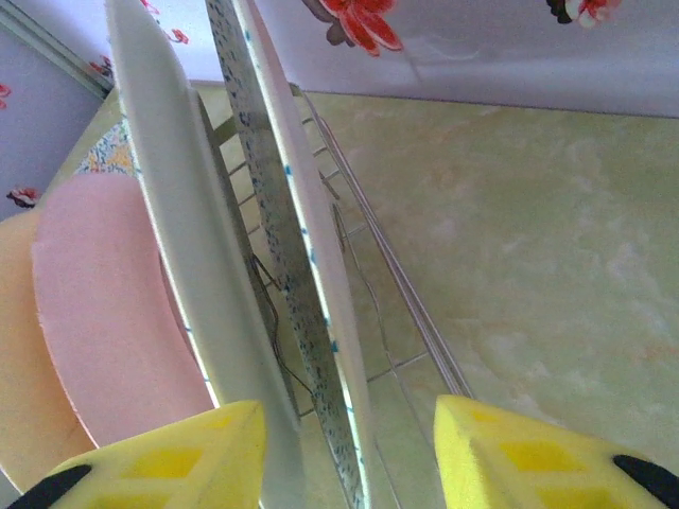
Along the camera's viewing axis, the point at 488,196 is 12 inches out.
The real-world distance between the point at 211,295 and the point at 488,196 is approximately 10 inches.
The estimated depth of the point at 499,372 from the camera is 10 inches.
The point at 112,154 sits 22 inches from the camera.
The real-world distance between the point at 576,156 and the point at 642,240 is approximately 3 inches.
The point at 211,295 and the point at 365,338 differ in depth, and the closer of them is the point at 211,295.
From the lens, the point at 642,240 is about 10 inches away.
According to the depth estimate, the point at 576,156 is 11 inches from the camera.
